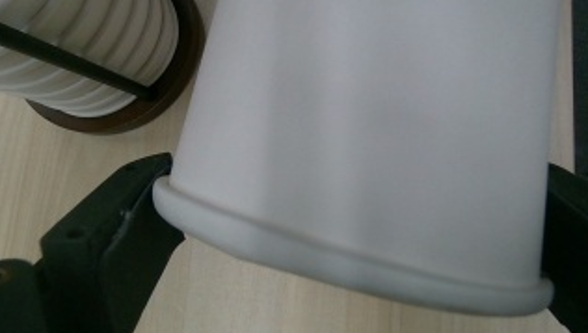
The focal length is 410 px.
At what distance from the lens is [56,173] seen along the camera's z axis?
8.80 inches

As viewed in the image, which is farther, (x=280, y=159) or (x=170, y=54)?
(x=170, y=54)

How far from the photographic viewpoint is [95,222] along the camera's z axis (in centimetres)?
6.6

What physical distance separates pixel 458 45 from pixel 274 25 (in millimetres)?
28

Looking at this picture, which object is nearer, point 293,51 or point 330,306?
point 293,51

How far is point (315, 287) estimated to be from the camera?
0.678 feet

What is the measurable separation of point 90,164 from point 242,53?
189 millimetres

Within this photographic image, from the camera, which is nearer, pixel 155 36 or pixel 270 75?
pixel 270 75

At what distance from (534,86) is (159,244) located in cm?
7.5

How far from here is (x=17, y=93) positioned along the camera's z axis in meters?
0.165

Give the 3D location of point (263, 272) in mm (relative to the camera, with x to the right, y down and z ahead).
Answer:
(-16, 54, 209)

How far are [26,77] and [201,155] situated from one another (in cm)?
12.1

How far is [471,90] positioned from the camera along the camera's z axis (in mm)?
60

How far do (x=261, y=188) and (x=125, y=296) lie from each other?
33 mm

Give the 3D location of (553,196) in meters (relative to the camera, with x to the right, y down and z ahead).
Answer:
(0.046, 0.005, 0.072)

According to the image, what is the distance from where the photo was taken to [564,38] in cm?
20.5

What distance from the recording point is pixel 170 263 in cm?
21.4

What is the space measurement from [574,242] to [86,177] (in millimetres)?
223

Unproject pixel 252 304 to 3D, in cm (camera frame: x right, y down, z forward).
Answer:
(-2.1, 7.0, 20.8)

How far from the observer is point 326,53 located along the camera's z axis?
6.1 cm

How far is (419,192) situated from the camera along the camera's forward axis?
0.059 m
